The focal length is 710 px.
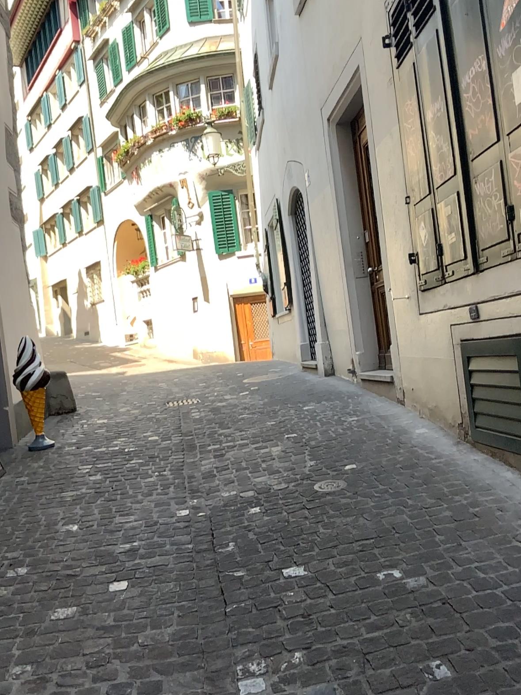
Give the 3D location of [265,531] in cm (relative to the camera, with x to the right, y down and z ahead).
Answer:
(3, 91, 347)

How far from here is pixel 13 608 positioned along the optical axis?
297 centimetres

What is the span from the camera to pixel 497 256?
3.64 metres

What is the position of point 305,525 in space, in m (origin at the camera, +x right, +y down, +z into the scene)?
(0.22, 0.88, 3.49)

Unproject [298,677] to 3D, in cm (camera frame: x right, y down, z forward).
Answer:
(12, 105, 223)

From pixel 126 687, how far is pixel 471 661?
1107mm

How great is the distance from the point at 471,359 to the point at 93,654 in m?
2.73

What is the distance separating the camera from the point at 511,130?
11.1ft

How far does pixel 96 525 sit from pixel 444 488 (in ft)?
6.21

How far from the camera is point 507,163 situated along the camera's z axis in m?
3.42

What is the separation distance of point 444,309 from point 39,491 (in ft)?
9.41

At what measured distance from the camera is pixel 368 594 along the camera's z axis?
8.84 ft

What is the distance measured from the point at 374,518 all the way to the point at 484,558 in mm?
684

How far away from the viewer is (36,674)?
242 cm

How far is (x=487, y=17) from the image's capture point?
134 inches

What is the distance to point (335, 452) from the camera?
15.4 feet

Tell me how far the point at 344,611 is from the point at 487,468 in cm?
173

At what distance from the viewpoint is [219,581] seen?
3.00m
